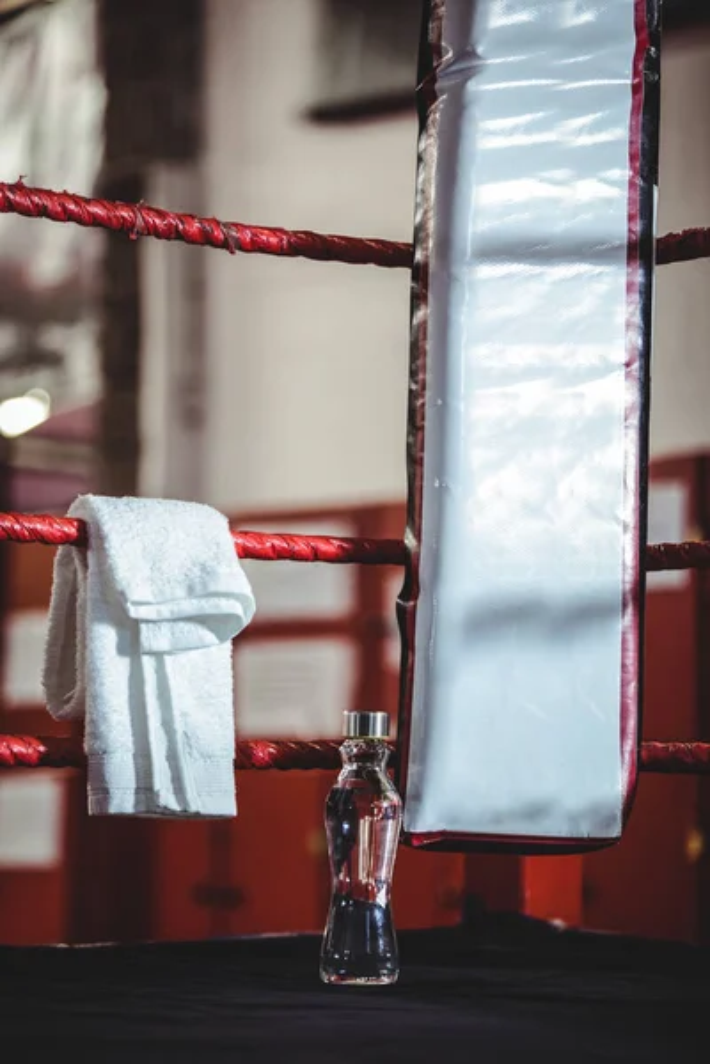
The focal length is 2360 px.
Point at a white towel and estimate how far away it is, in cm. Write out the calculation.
Location: (149, 655)
Edges: (139, 499), (160, 814)
Span in the image = √((160 - 139)² + (814 - 499)²) = 316 px
Actual span ≈ 29.0 cm
Distance = focal length · actual span / span in the image = 2360 · 29.0 / 316 = 216.6 cm
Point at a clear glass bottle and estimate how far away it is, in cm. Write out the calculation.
Location: (361, 859)
Edges: (357, 983), (364, 713)
Span in the image = √((364 - 357)² + (983 - 713)²) = 270 px
Actual span ≈ 24.5 cm
Distance = focal length · actual span / span in the image = 2360 · 24.5 / 270 = 214.1 cm
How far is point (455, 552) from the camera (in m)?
2.33
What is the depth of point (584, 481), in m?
2.35
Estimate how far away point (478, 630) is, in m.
2.32
